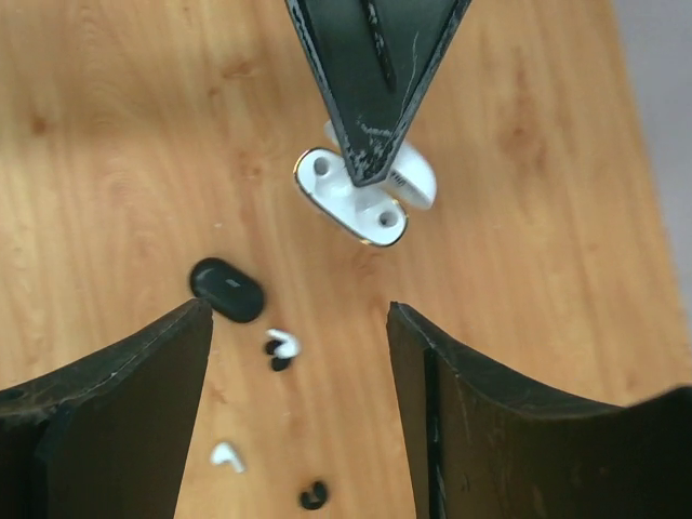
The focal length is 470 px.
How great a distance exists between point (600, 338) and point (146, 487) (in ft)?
1.681

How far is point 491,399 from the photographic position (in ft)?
0.233

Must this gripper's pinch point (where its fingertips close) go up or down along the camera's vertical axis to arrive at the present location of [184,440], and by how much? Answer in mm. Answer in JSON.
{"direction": "down", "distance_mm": 27}

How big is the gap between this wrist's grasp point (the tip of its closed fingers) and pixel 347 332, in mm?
277

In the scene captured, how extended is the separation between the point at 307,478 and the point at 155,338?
345 millimetres

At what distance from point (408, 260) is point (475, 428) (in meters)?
0.376

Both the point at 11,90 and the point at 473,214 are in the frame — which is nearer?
the point at 11,90

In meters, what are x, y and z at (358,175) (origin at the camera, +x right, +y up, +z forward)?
(0.004, 0.031, 0.173)

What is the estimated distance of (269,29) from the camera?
1.360ft

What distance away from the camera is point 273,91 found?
413 millimetres

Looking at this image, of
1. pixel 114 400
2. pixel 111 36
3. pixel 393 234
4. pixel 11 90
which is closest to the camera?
pixel 114 400

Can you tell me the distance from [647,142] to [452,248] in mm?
267

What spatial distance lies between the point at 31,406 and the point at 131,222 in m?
0.341

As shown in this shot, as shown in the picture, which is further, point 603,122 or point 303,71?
point 603,122

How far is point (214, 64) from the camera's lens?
0.399m

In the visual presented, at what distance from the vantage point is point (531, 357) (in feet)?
1.551

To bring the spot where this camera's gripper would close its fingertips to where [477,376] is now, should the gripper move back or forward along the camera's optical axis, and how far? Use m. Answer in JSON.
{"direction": "back", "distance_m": 0.063}

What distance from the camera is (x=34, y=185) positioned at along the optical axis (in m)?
0.354

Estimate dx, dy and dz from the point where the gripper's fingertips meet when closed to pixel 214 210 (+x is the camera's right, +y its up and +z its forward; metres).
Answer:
(-0.098, 0.059, 0.244)

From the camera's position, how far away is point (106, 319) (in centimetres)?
36.4

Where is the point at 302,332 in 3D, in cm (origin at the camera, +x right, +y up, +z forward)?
(-3.9, -6.4, 40.9)

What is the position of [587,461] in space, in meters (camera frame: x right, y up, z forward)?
(0.023, -0.019, 0.046)

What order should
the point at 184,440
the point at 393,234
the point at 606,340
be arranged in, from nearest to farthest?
the point at 184,440 < the point at 393,234 < the point at 606,340

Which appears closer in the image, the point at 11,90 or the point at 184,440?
the point at 184,440

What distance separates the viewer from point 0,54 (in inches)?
13.84

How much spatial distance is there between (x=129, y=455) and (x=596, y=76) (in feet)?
1.907

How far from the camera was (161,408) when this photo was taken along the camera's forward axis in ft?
0.305
